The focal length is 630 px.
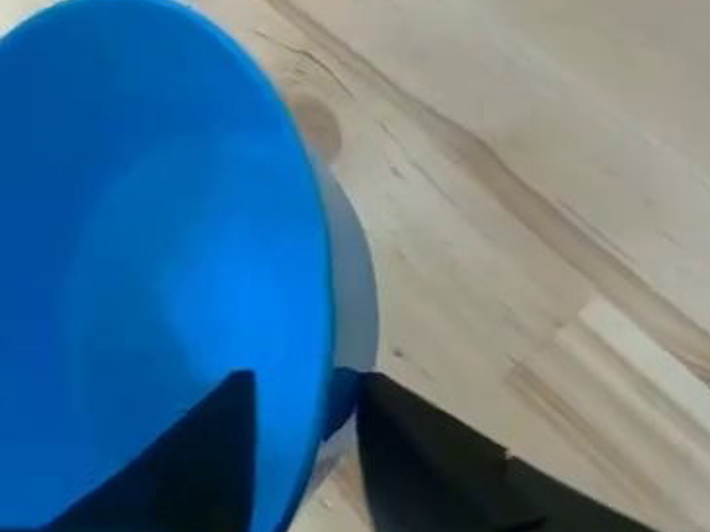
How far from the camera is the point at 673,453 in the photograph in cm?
19.4

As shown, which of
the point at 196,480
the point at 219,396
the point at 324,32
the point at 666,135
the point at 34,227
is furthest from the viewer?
the point at 324,32

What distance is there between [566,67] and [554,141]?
2.4 centimetres

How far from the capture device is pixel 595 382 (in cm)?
20.2

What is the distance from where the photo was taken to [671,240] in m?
0.203

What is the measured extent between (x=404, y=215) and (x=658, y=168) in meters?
0.077

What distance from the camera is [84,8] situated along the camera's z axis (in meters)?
0.128

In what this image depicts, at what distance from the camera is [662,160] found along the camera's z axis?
20.7 centimetres

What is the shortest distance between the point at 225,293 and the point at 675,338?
13.3 cm

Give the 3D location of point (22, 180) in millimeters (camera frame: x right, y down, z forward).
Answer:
(-85, -22, 152)

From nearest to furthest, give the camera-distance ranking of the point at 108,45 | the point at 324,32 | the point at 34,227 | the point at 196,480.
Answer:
the point at 196,480, the point at 108,45, the point at 34,227, the point at 324,32

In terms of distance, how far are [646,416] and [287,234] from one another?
12.3 centimetres

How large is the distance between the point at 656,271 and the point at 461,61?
0.305ft

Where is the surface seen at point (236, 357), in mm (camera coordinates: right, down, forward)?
(-29, 22, 149)

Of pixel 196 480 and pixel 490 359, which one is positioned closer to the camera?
pixel 196 480

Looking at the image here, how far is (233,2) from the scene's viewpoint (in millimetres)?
259

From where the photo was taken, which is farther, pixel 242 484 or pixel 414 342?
pixel 414 342

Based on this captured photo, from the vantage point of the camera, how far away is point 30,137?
0.147m

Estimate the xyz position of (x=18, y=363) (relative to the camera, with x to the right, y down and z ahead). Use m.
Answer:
(-0.089, 0.026, 0.155)

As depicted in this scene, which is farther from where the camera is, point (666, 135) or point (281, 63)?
point (281, 63)

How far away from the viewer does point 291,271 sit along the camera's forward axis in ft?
0.483

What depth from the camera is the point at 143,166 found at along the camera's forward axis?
0.156 m

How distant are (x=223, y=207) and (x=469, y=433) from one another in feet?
0.301
